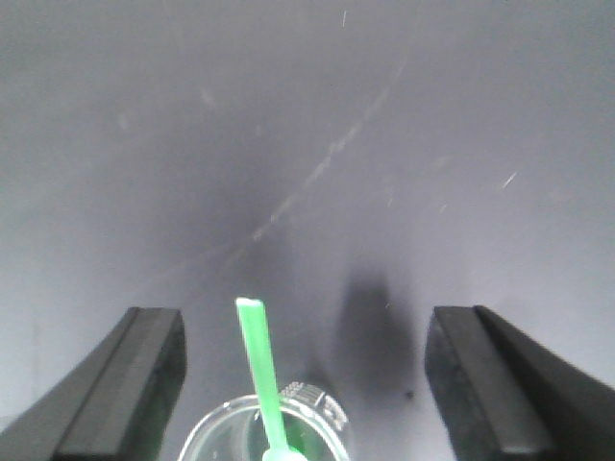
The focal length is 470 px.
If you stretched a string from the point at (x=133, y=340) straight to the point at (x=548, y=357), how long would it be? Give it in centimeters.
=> 8.1
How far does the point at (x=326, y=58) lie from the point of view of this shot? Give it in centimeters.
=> 21.9
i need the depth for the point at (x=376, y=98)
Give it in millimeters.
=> 210
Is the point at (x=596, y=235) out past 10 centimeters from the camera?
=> Yes
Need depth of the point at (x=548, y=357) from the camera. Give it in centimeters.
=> 9.0
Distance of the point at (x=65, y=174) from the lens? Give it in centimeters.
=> 22.1
